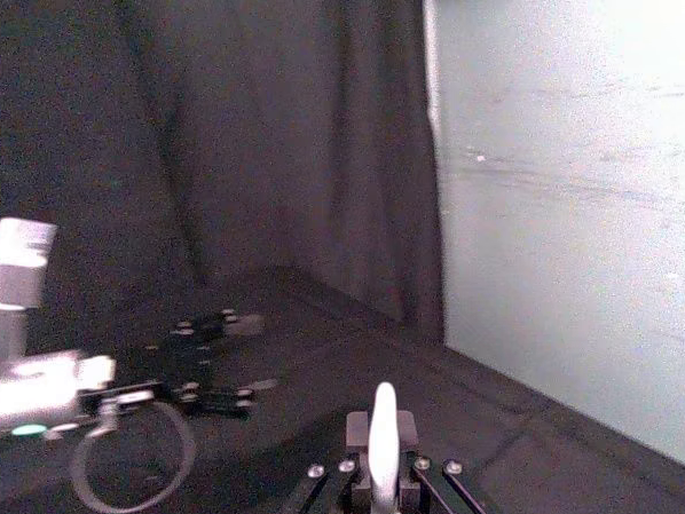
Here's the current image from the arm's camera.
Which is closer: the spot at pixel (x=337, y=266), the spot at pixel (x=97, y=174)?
spot at pixel (x=97, y=174)
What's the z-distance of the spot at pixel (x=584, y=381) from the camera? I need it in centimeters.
77.3
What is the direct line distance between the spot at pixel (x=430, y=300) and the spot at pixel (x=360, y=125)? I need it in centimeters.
39.0
